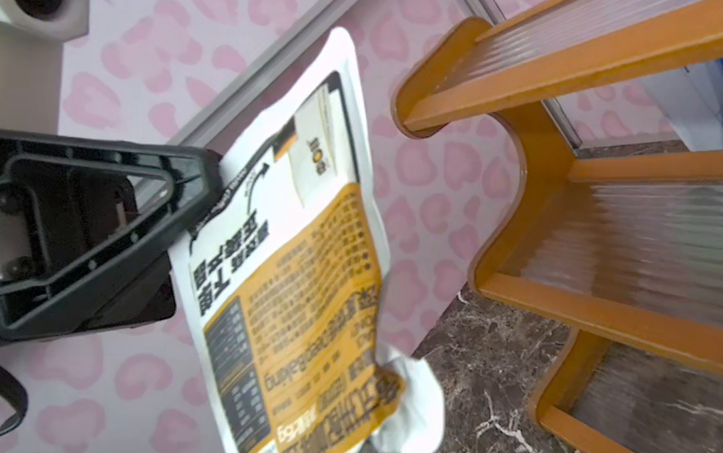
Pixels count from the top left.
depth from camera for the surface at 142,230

~18.6 cm

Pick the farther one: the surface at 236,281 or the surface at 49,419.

the surface at 49,419

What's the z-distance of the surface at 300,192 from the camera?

~15.1 cm

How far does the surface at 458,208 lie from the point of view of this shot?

~81.7 cm

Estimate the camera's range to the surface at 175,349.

~71.1 cm

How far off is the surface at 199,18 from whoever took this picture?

~69.8 cm

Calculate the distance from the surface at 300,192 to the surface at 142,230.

~6.3 cm

